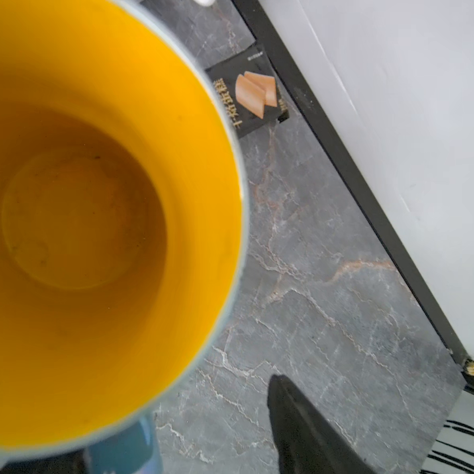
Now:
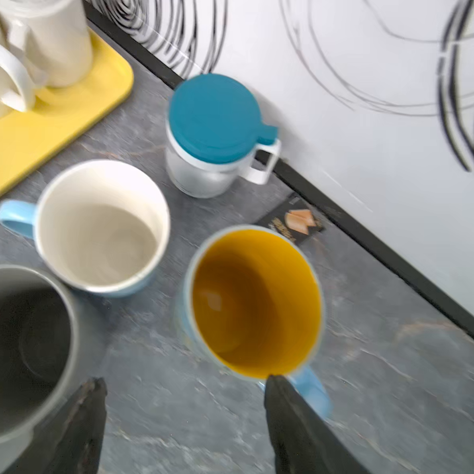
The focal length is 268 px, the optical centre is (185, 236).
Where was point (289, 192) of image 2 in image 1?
[249, 40]
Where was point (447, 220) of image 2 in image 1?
[449, 132]
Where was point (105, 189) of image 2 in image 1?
out of view
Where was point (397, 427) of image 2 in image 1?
[306, 373]
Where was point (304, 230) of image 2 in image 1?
[259, 110]
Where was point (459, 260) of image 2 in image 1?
[432, 192]
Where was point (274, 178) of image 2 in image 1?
[229, 7]
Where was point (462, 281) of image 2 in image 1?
[420, 218]
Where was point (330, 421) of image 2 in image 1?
[235, 369]
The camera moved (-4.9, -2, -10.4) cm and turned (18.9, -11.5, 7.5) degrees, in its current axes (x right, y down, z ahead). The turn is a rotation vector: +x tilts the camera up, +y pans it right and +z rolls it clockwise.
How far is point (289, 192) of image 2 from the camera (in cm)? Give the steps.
In image 1: (249, 40)
Lens distortion: small, but non-square pixels can throw off triangulation
Depth by eye ≈ 31.2 cm
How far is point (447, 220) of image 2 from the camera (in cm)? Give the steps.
In image 1: (449, 132)
Lens distortion: small, but non-square pixels can throw off triangulation
Depth by eye ≈ 26.8 cm
